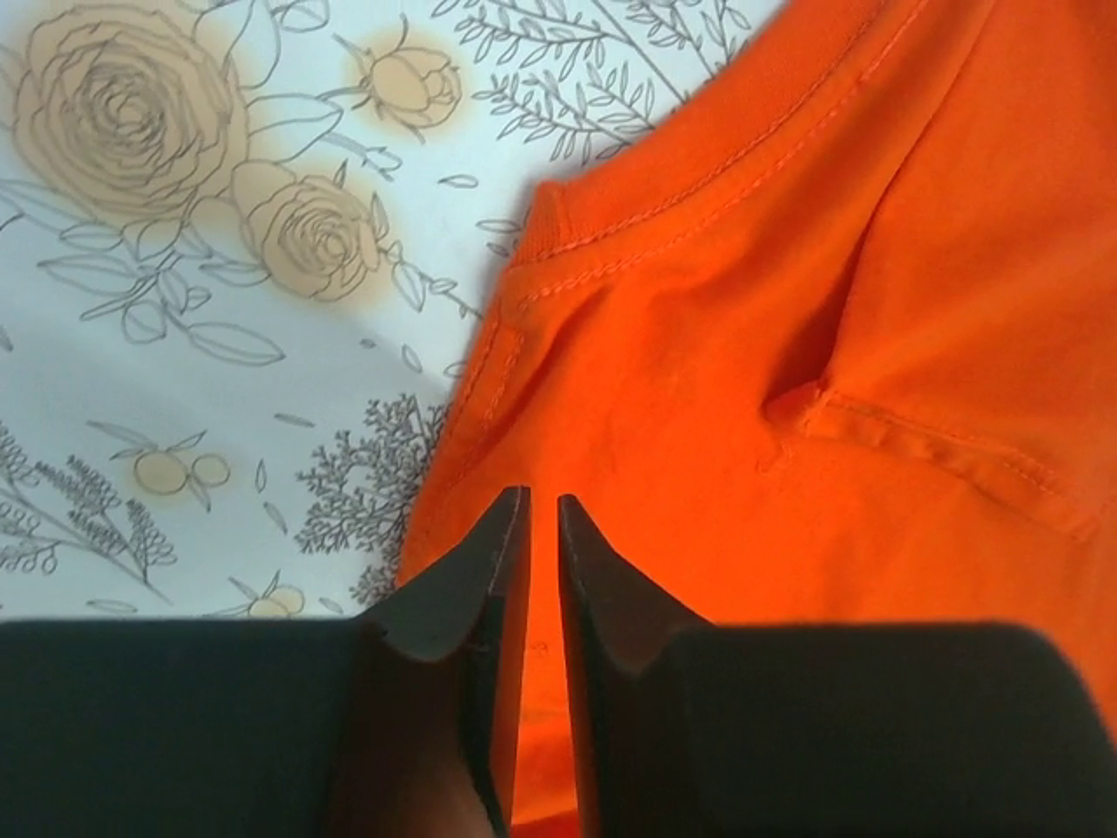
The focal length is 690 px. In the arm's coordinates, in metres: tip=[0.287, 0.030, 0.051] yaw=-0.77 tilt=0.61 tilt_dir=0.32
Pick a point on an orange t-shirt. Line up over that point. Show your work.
Orange t-shirt: pixel (805, 339)
Going straight down, the gripper lands at: (503, 457)
Offset right in the picture ≈ 0.087 m
Offset up in the picture ≈ 0.026 m
Picture right, in the arm's axes = (cos(yaw), sin(yaw)) = (cos(-0.77), sin(-0.77)) = (0.718, -0.696)
Picture up, in the arm's axes = (-sin(yaw), cos(yaw)) = (0.696, 0.718)
Move = offset right · picture right + offset up · picture up = 0.087 · (0.718, -0.696) + 0.026 · (0.696, 0.718) = (0.081, -0.042) m
Target = tip + move = (0.287, 0.030) + (0.081, -0.042) = (0.368, -0.012) m
Length of the move = √(0.081² + (-0.042)²) = 0.091 m
Lined up to begin with (within 0.02 m)? 0.091 ≥ 0.02, so no
